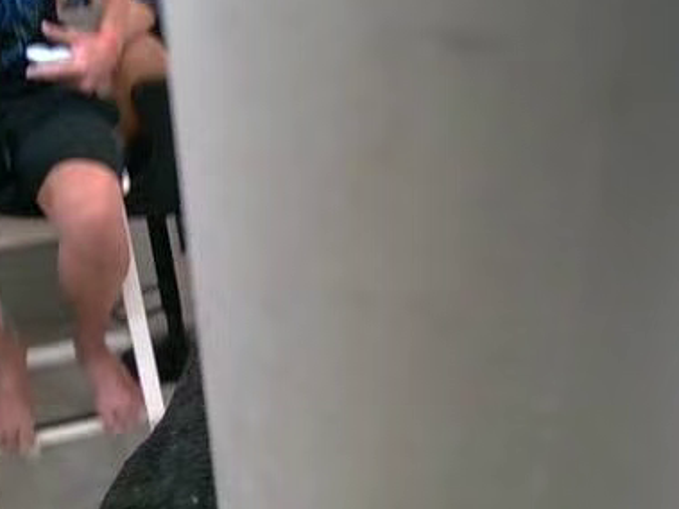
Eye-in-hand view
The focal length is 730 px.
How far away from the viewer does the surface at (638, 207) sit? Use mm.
approximately 41 mm
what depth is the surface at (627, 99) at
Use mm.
approximately 39 mm
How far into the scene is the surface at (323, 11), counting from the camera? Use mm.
approximately 42 mm
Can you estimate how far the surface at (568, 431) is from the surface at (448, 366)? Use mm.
approximately 9 mm
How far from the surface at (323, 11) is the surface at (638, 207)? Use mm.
approximately 21 mm
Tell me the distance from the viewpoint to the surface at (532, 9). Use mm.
approximately 38 mm
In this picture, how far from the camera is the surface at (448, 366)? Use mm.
approximately 46 mm
